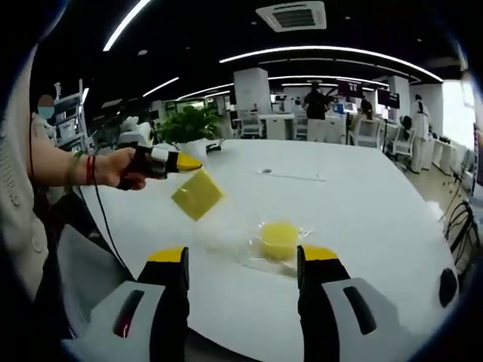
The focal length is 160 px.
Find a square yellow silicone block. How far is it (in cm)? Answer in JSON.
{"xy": [198, 194], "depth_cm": 28.7}
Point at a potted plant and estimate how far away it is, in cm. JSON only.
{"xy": [186, 130], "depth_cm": 76.2}
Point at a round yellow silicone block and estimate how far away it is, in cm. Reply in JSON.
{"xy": [279, 235], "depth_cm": 29.4}
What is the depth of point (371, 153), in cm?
76.3
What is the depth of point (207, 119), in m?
0.821
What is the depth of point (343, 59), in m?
3.272
